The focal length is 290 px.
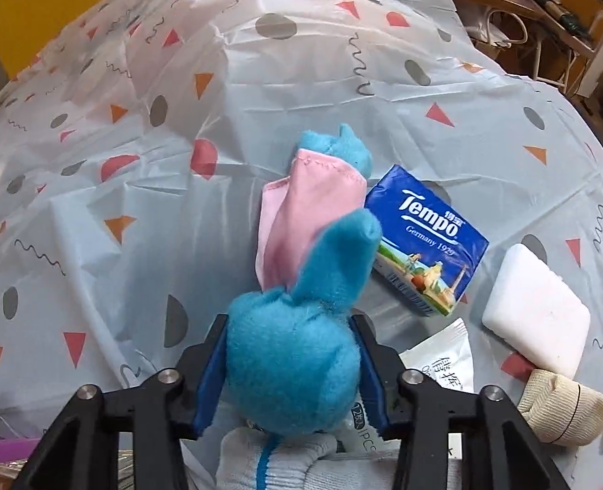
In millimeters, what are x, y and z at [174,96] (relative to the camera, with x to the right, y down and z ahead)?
(-108, -129, 204)

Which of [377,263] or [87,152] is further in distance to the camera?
[87,152]

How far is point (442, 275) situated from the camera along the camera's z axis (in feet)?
0.428

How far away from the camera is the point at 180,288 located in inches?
5.38

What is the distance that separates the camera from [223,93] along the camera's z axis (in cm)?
15.1

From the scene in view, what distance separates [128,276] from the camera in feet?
0.501

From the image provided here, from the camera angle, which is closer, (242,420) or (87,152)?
(242,420)

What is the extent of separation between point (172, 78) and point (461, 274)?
0.265 meters

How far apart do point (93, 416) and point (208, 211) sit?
0.375 ft

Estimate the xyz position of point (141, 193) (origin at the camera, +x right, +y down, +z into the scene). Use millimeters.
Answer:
(-111, -36, 174)

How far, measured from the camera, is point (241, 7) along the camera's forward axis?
171 millimetres

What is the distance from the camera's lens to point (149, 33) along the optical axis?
224 millimetres

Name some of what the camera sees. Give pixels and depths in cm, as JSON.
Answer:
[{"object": "blue plush toy", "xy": [291, 367], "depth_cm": 8.8}, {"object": "tissue pack", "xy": [426, 242], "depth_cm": 13.6}]

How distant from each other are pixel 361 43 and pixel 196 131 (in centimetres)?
15.3

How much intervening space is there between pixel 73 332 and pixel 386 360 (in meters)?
0.197

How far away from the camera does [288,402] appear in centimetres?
8.9

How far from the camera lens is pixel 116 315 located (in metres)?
0.142

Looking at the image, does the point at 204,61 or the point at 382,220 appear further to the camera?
the point at 204,61
